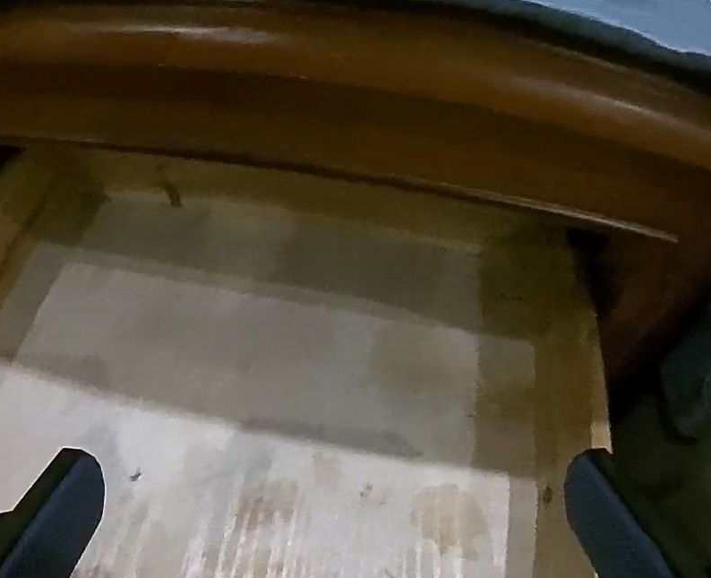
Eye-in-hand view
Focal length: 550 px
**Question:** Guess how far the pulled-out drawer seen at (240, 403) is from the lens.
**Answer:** 11.7 inches

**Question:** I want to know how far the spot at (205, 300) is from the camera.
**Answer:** 13.3 inches

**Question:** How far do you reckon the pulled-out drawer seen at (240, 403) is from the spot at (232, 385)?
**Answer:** 0.5 inches

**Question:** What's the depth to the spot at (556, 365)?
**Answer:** 11.4 inches

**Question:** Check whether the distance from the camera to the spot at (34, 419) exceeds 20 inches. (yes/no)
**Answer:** no

